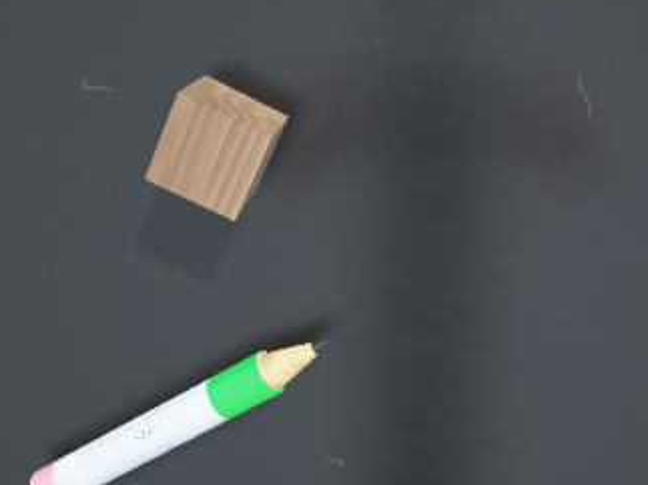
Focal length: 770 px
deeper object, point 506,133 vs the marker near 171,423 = marker near 171,423
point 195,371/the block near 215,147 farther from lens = point 195,371
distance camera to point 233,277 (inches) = 8.6
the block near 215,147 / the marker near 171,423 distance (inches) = 3.4
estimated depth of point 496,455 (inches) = 9.0
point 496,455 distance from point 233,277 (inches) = 3.8
